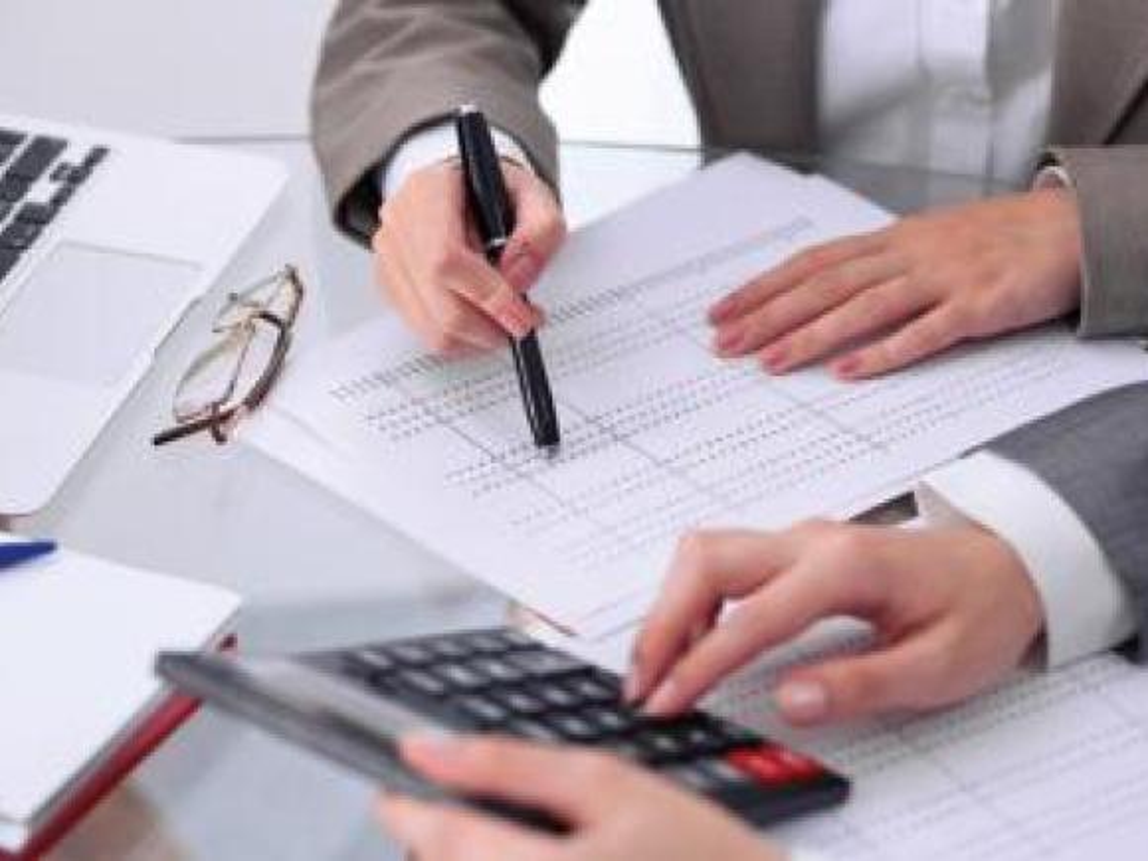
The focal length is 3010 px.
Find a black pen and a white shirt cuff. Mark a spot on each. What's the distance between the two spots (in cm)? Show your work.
Black pen: at (495, 240), depth ≈ 117.5 cm
White shirt cuff: at (1038, 547), depth ≈ 101.7 cm
Difference across the image ≈ 21.9 cm
Depth difference = 117.5 - 101.7 = 15.8 cm
Total distance = √(difference across the image² + depth difference²) = √(21.9² + 15.8²) = 27.0 cm
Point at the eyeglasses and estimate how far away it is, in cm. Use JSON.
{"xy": [238, 359], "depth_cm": 120.5}
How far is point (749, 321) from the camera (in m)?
1.180
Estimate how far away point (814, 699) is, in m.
0.954
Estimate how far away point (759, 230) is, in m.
1.257
